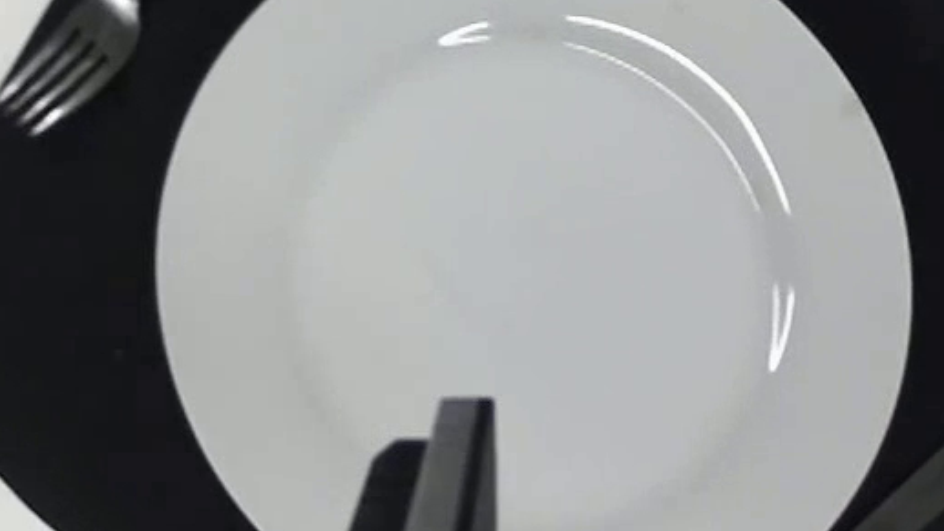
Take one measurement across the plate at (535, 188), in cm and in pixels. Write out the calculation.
True size ≈ 24.0 cm
Edge pixels: (172, 162), (903, 362)
Apparent size = √((903 - 172)² + (362 - 162)²) = 758 px
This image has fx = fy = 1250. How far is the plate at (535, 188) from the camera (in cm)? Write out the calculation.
Distance from the camera = focal length × true size / apparent size = 1250 × 24.0 / 758 = 39.6 cm
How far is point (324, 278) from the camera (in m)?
0.421
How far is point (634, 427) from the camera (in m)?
0.407
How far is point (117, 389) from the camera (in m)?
0.456
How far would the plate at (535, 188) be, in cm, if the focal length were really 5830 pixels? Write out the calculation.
Distance from the camera = focal length × true size / apparent size = 5830 × 24.0 / 758 = 184.6 cm
